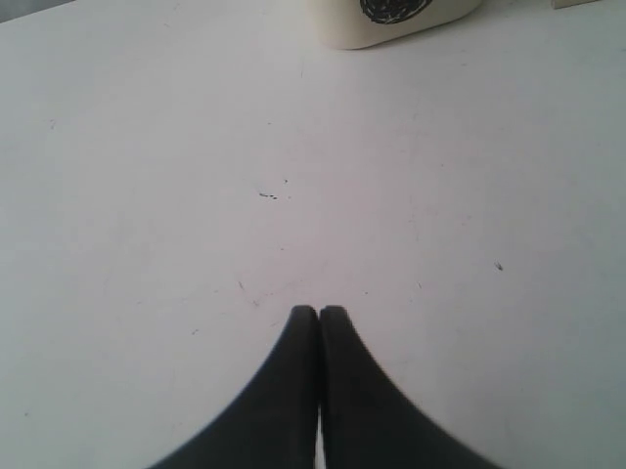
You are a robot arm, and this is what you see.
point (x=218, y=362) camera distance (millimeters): 246
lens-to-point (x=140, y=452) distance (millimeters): 223
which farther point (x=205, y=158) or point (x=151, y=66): point (x=151, y=66)
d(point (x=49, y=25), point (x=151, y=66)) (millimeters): 250
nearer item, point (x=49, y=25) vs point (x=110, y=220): point (x=110, y=220)
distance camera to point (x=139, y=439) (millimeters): 228
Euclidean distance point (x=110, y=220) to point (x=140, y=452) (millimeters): 171
